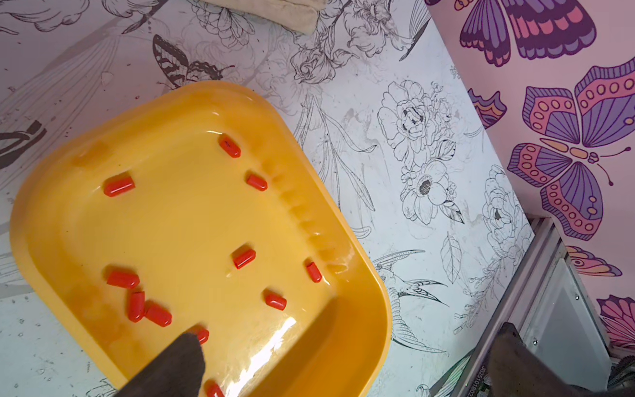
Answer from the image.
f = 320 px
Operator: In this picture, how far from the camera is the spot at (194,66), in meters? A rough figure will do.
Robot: 0.29 meters
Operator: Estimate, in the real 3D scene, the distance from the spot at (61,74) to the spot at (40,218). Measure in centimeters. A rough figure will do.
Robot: 11 centimeters
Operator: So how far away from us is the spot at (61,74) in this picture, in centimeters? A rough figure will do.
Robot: 24 centimeters
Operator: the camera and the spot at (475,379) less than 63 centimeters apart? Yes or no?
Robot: yes
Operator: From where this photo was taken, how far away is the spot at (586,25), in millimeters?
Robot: 363 millimeters
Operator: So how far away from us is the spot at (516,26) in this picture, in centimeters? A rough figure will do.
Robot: 42 centimeters
